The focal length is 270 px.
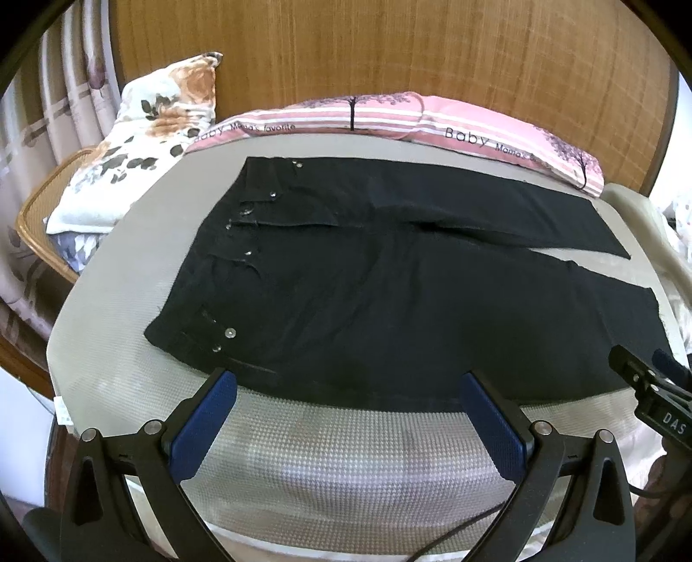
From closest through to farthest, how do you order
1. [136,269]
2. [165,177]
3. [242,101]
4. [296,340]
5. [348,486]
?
[348,486] → [296,340] → [136,269] → [165,177] → [242,101]

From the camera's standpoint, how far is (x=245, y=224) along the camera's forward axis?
0.268 m

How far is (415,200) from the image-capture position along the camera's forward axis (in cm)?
31.1

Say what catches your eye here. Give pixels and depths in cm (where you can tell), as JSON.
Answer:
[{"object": "wooden headboard", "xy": [389, 52]}, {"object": "wicker chair", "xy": [30, 215]}, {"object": "floral pillow", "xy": [142, 142], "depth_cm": 48.1}, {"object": "pink striped pillow", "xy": [432, 121], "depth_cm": 43.8}]

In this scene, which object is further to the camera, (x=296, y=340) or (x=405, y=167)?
(x=405, y=167)

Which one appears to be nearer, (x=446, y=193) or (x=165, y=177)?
(x=446, y=193)

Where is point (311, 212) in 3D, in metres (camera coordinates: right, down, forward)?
(-0.041, -0.090, 0.292)

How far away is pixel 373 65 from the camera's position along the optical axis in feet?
1.574

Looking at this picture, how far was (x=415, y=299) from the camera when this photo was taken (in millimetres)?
233

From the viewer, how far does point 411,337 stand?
20.9 centimetres

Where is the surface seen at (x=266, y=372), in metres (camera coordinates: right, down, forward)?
(-0.060, 0.060, 0.186)

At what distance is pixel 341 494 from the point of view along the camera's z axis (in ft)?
0.473

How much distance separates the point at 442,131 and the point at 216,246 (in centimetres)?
46.4

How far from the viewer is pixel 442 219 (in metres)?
0.289

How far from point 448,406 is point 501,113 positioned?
707mm

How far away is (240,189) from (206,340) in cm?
22.0

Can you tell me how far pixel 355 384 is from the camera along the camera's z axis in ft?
0.607

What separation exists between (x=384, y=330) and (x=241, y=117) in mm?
590
